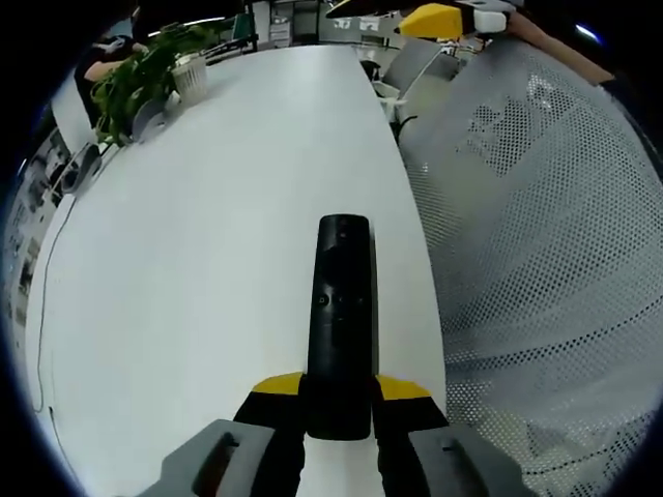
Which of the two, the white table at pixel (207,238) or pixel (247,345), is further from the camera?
My answer is the white table at pixel (207,238).
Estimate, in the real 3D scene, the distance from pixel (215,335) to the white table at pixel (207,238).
Straight line: 8.6 cm.
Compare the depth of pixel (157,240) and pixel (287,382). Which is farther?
Probably pixel (157,240).
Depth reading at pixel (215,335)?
Depth: 13.2 cm.
